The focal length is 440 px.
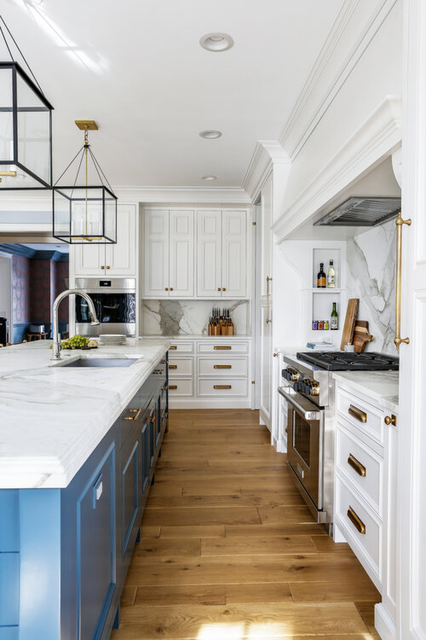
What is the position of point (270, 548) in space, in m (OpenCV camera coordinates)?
(0.30, 1.17, 2.27)

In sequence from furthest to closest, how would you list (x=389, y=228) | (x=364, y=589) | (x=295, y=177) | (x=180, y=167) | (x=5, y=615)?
(x=180, y=167)
(x=295, y=177)
(x=389, y=228)
(x=364, y=589)
(x=5, y=615)

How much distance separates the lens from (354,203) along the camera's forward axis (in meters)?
2.44

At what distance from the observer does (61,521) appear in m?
0.93

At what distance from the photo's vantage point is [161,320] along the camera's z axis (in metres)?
5.99

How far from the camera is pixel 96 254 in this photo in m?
5.36

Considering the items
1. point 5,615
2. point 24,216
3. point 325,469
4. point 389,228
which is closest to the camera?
point 5,615

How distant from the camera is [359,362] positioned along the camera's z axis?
2.48m

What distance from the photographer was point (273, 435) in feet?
13.0

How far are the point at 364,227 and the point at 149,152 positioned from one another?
7.02ft

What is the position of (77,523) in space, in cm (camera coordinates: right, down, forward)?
(-32, 49, 106)

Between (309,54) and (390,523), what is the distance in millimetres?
2448

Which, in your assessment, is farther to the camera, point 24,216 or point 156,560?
point 24,216

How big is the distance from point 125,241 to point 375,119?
13.2 feet

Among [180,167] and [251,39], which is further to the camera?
[180,167]

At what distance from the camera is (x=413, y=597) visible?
1.33 metres

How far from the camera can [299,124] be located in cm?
328

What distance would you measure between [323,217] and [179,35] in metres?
1.35

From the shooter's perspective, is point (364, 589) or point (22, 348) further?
point (22, 348)

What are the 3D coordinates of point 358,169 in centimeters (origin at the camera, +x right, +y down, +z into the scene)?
(63, -65, 190)

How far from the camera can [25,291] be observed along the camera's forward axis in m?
11.1

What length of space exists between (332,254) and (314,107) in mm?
1290

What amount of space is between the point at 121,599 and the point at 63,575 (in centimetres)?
112
